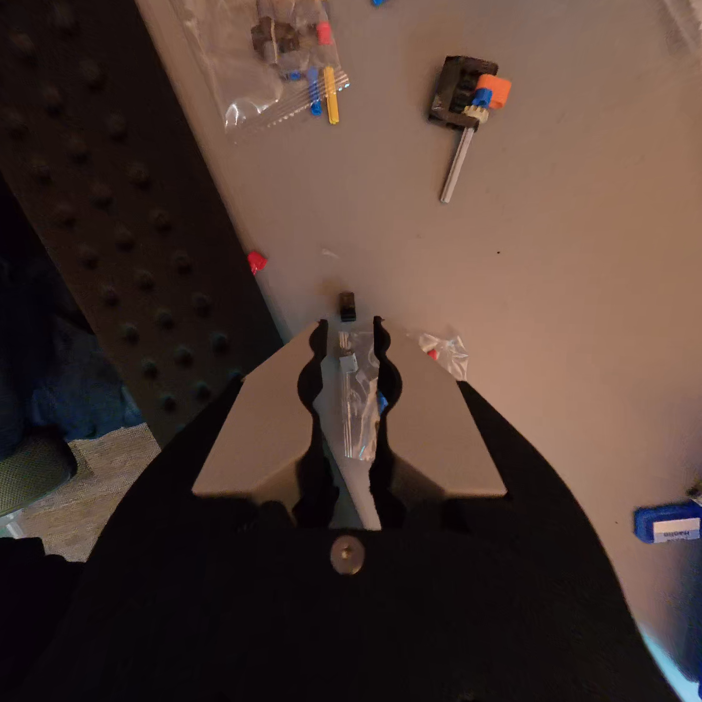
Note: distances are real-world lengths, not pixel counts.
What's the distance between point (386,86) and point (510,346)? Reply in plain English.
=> A straight line from point (386,86) to point (510,346) would be 14.8 cm long.
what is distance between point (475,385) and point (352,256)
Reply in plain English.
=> From point (475,385) to point (352,256) it is 10.4 cm.
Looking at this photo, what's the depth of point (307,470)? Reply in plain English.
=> By my estimate, point (307,470) is 7.1 cm from the camera.
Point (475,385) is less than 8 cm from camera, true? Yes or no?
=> No.
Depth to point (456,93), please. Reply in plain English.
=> Seen from the camera, point (456,93) lies at a depth of 13.3 cm.
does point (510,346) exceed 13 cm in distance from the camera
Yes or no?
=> Yes.
